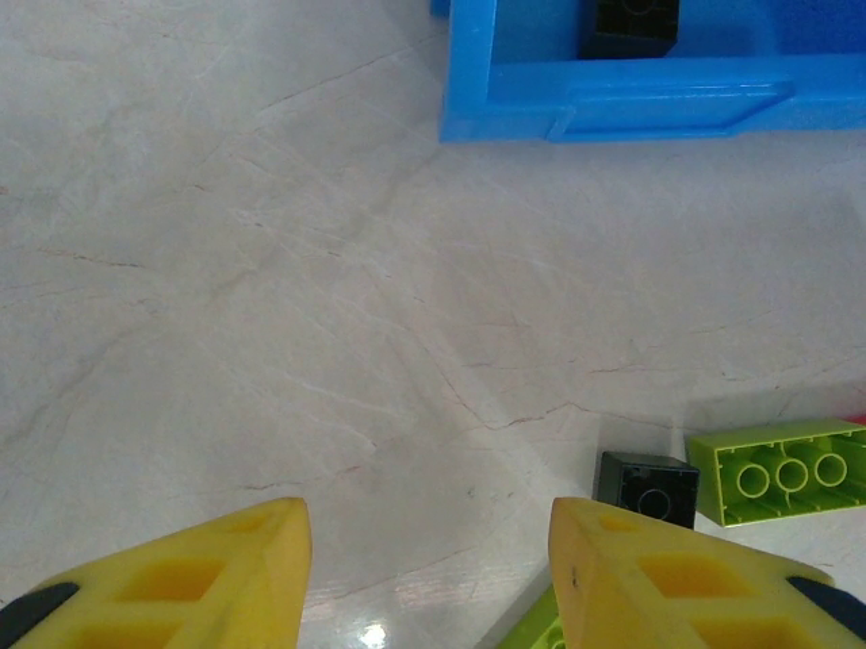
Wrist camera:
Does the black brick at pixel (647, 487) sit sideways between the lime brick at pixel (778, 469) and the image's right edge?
No
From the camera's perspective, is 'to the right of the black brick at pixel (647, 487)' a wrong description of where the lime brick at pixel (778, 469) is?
No
